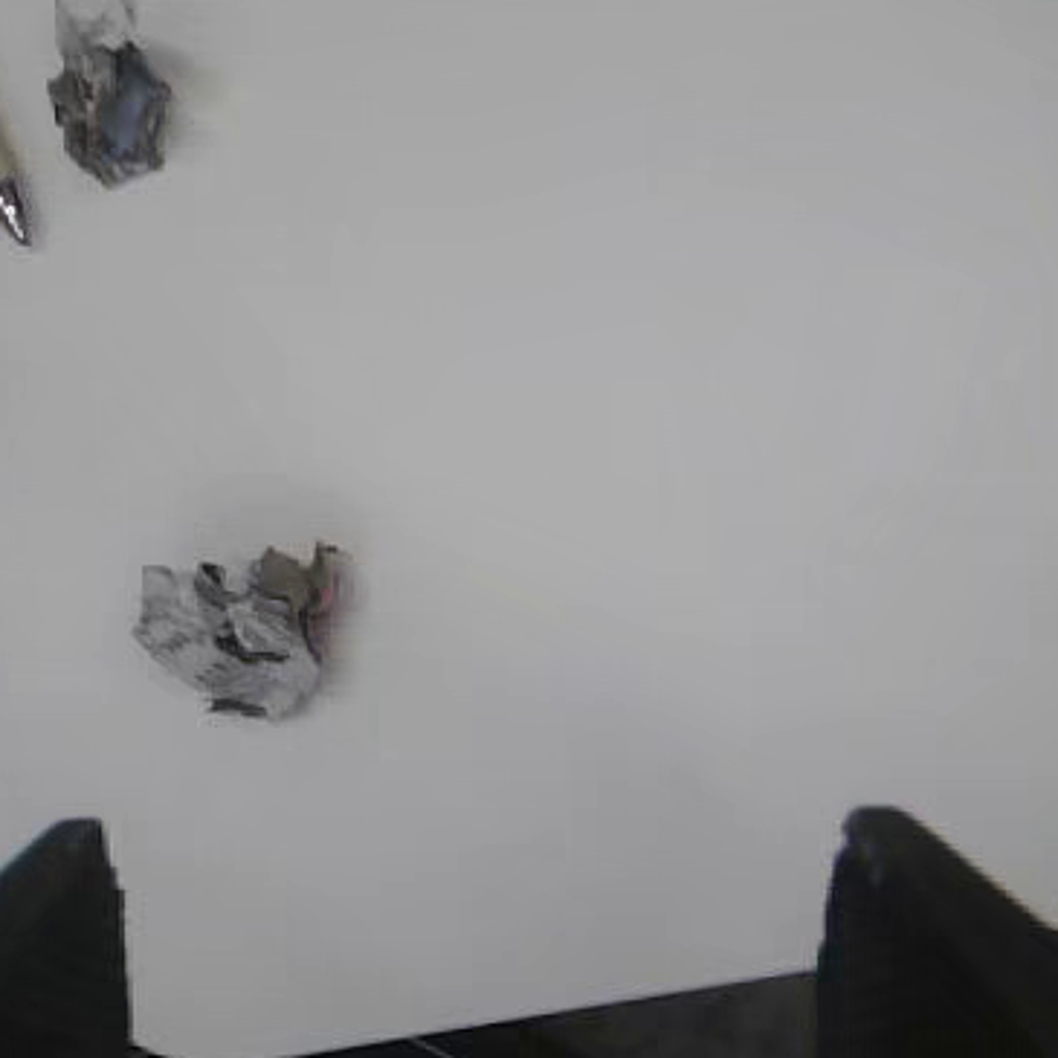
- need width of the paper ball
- Looks like 2 inches.
